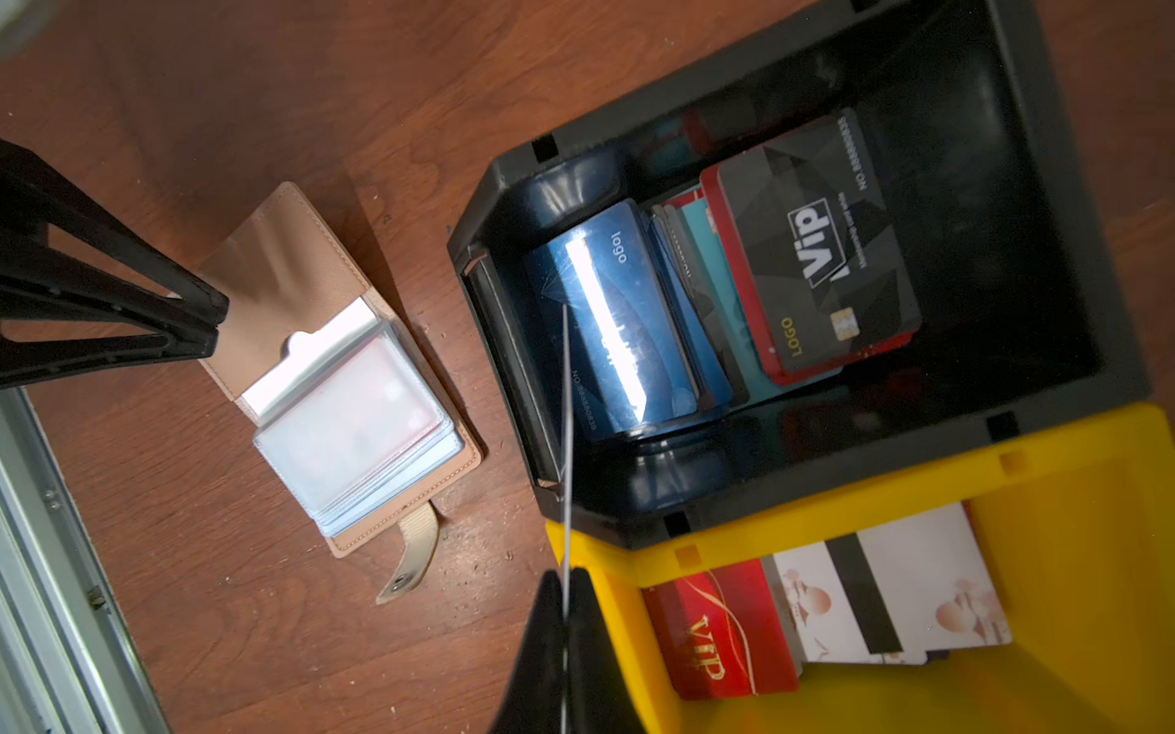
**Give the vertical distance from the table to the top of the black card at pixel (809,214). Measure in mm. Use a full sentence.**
The top of the black card at pixel (809,214) is 24 millimeters above the table.

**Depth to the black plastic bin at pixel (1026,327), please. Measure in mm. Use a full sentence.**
The black plastic bin at pixel (1026,327) has a depth from the camera of 127 millimeters.

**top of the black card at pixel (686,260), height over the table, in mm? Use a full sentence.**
The top of the black card at pixel (686,260) is 23 millimeters above the table.

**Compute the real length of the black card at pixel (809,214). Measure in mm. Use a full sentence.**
A ruler laid along the black card at pixel (809,214) would read about 86 millimeters.

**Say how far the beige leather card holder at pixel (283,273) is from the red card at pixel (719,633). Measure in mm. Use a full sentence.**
The real-world distance between the beige leather card holder at pixel (283,273) and the red card at pixel (719,633) is approximately 277 millimeters.

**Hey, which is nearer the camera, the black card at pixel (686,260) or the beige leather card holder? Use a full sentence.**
Between the black card at pixel (686,260) and the beige leather card holder, the one more in the foreground is the black card.

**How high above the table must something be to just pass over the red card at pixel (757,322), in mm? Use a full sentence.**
The top of the red card at pixel (757,322) is 23 millimeters above the table.

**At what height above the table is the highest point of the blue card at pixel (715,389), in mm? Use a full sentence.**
The top of the blue card at pixel (715,389) is 27 millimeters above the table.

